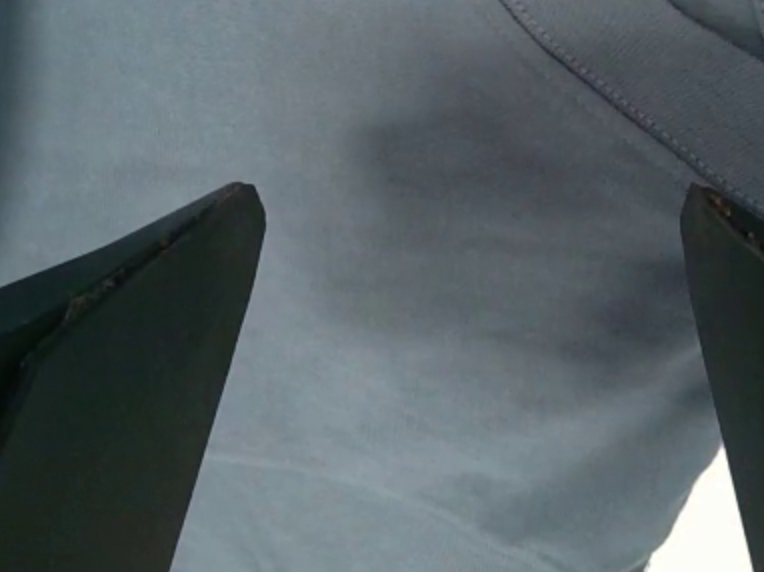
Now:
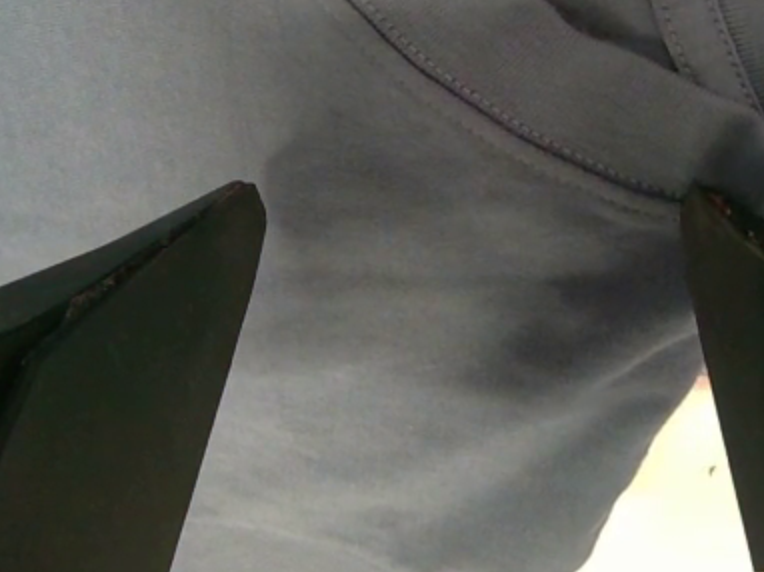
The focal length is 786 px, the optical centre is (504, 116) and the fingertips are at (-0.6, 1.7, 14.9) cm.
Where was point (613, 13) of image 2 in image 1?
[716, 4]
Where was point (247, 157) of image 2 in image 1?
[387, 122]
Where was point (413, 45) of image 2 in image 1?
[540, 26]
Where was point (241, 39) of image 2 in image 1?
[395, 16]
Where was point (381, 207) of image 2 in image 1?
[499, 173]
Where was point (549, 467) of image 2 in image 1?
[633, 437]
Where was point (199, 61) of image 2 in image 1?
[358, 34]
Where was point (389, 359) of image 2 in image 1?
[494, 322]
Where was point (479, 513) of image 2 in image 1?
[565, 484]
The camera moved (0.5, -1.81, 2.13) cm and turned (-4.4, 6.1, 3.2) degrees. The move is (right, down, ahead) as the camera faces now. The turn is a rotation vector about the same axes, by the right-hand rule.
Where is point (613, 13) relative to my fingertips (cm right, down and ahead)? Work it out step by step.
Match in image 1: (716, 4)
Lens distortion: small
Corrected for the turn = (716, 4) rotated by (4.4, -6.1, -3.2) degrees = (623, -65)
Disparity in y = -65 - 13 = -78 px
Pixels from centre = -65 - 116 = -181 px
Depth = (focal length × move down - pixels from centre × move ahead) / disparity = (786 × (-1.81) - (-181) × 2.13) / (-78) = (-1422.66 - (-385.53)) / (-78) = -1037.13 / (-78) = 13.3 cm
Right of the camera = (x - centre x) × depth / focal length = (613 - 504) × 13.3 / 786 = 1.8 cm
Down from the camera = (y - centre y) × depth / focal length = (13 - 116) × 13.3 / 786 = -1.7 cm
From the fingertips = (right, down, depth) - fingertips = (1.8, -1.7, 13.3) - (-0.6, 1.7, 14.9) = (2.4, -3.4, -1.6) cm
Between the fingers? no
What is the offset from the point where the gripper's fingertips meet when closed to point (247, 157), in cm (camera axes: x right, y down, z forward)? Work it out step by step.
Match in image 1: (387, 122)
Lens distortion: small
Corrected for the turn = (387, 122) rotated by (4.4, -6.1, -3.2) degrees = (298, 70)
Disparity in y = 70 - 157 = -87 px
Pixels from centre = 70 - 116 = -46 px
Depth = (focal length × move down - pixels from centre × move ahead) / disparity = (786 × (-1.81) - (-46) × 2.13) / (-87) = (-1422.66 - (-97.98)) / (-87) = -1324.68 / (-87) = 15.2 cm
Right of the camera = (x - centre x) × depth / focal length = (247 - 504) × 15.2 / 786 = -5.0 cm
Down from the camera = (y - centre y) × depth / focal length = (157 - 116) × 15.2 / 786 = 0.8 cm
From the fingertips = (right, down, depth) - fingertips = (-5.0, 0.8, 15.2) - (-0.6, 1.7, 14.9) = (-4.4, -0.9, 0.3) cm
Between the fingers? maybe
